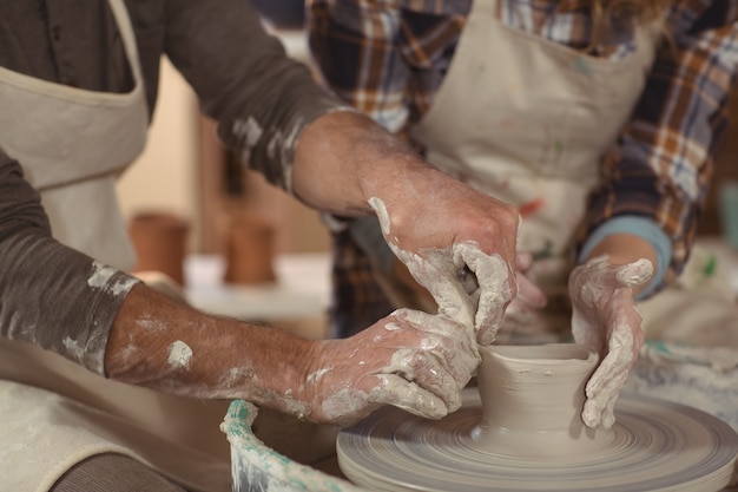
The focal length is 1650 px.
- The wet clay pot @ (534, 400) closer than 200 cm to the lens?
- Yes
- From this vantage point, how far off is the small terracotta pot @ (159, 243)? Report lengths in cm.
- The small terracotta pot @ (159, 243) sits about 221.5 cm away.
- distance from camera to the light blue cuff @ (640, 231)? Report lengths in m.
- The camera is 1.497 m from the light blue cuff @ (640, 231).
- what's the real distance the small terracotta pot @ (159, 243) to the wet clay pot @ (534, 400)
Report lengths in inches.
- ~43.9 in
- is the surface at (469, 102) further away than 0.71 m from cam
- Yes
